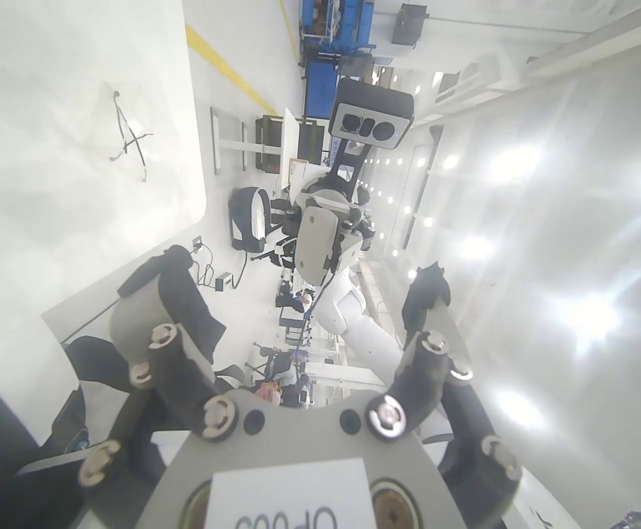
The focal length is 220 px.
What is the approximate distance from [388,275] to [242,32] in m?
5.88

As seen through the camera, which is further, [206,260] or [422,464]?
[206,260]

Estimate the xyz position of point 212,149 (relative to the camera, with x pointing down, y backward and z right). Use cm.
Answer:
(-90.8, -178.4, -76.8)

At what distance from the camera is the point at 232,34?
6.175 feet

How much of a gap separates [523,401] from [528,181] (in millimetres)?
3520

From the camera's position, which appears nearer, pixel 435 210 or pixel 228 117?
pixel 228 117

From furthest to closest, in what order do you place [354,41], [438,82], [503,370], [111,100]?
[438,82] → [354,41] → [503,370] → [111,100]

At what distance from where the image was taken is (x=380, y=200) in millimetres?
7054

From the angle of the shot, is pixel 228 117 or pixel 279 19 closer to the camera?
pixel 228 117

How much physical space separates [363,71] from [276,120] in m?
3.84

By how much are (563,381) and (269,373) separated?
163.50 inches

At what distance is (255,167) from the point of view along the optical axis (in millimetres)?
2820

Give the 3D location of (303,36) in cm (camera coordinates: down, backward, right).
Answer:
(-443.9, -437.9, -9.8)

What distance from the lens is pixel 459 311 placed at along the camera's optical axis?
4.54 meters

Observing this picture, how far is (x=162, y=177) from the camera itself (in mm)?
394

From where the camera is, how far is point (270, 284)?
426.8 cm

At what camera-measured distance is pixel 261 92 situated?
2.72m

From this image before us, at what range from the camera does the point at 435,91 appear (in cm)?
533.6

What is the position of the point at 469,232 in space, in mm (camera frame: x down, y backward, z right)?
(-609, -4507, 3253)

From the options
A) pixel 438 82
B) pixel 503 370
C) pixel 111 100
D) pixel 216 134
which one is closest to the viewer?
pixel 111 100

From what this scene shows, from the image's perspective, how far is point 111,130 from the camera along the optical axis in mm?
292

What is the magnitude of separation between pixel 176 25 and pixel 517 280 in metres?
5.00

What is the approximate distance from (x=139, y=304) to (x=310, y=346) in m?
5.88
